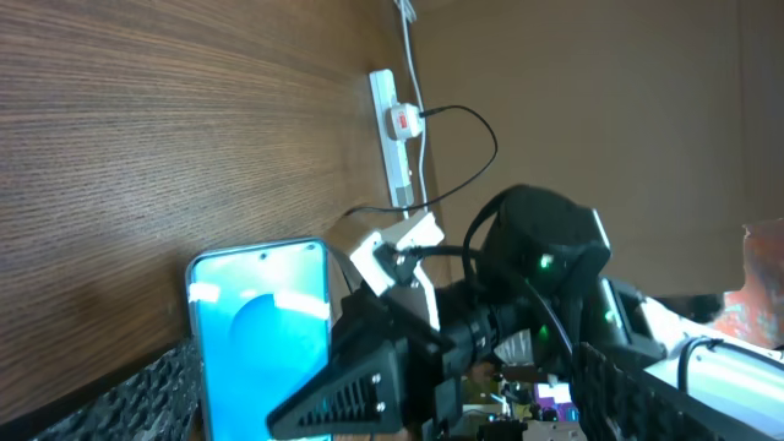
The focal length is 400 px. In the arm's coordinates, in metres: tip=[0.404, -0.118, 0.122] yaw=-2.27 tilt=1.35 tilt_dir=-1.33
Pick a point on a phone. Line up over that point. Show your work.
Phone: pixel (257, 286)
Spot straight below the gripper: (19, 374)
Offset right in the image ≈ 0.062 m
Offset up in the image ≈ 0.046 m
Image right, in the arm's axes = (cos(yaw), sin(yaw)) = (cos(-2.27), sin(-2.27)) = (-0.644, -0.765)
Image up, in the arm's axes = (-sin(yaw), cos(yaw)) = (0.765, -0.644)
Move = offset right × image right + offset up × image up = 0.062 × (-0.644, -0.765) + 0.046 × (0.765, -0.644) = (-0.005, -0.077) m
Target = tip + move = (0.404, -0.118) + (-0.005, -0.077) = (0.399, -0.195) m
Distance to move = √((-0.005)² + (-0.077)²) = 0.077 m
Lined up before the move (within 0.02 m)? 0.077 ≥ 0.02, so no
